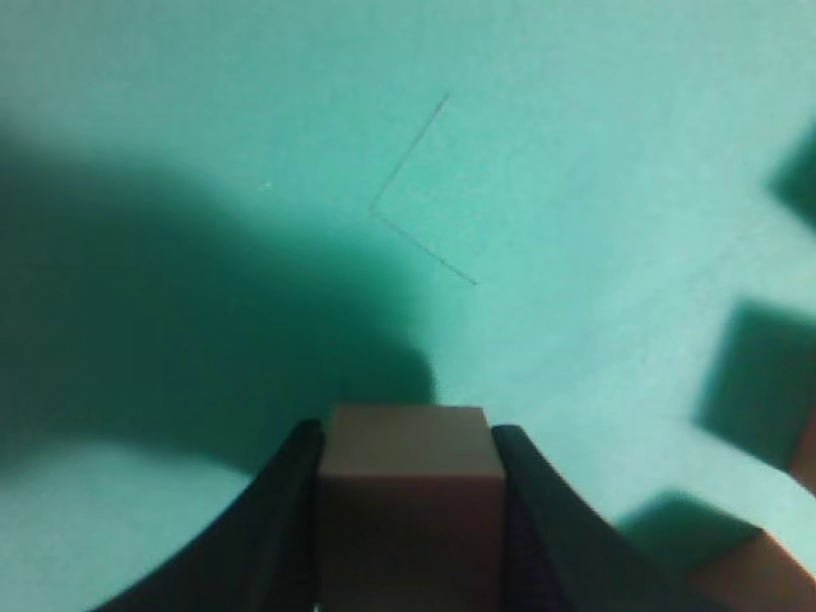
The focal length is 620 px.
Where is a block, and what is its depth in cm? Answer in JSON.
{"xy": [409, 474], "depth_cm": 9.9}
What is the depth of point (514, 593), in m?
0.099
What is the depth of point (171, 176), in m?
0.133
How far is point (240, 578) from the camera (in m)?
0.071
